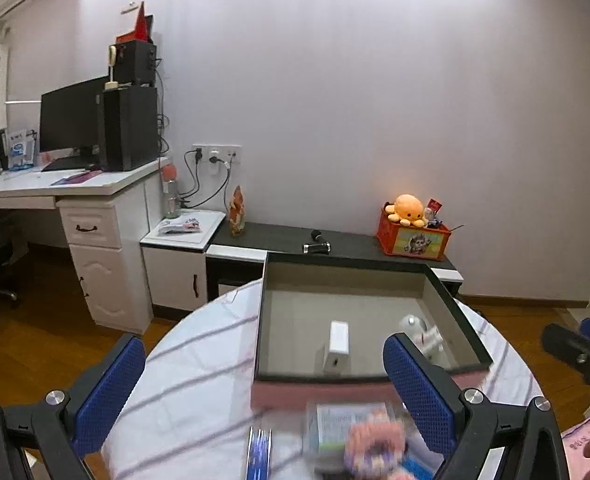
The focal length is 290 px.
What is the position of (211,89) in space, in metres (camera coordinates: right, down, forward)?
(-0.378, -0.730, 1.200)

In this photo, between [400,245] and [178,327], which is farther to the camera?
[400,245]

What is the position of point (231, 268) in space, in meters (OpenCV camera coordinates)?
(-0.264, 0.121, 1.182)

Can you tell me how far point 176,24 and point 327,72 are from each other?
0.790m

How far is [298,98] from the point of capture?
1230mm

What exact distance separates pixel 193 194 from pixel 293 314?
1.191 meters

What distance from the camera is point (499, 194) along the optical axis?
4.554 ft

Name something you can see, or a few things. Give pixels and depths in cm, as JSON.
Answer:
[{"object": "blue case", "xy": [257, 467], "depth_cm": 18.7}]

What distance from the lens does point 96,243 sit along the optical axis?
945 mm

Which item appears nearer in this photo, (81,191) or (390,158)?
(81,191)

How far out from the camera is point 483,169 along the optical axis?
4.382 ft

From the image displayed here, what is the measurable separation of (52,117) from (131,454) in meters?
1.689

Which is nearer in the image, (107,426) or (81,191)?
(107,426)

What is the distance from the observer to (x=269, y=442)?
0.709 feet

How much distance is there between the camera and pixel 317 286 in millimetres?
466

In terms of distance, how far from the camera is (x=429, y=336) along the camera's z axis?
0.312 meters

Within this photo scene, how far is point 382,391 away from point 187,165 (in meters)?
1.376

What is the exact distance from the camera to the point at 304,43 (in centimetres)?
110.8
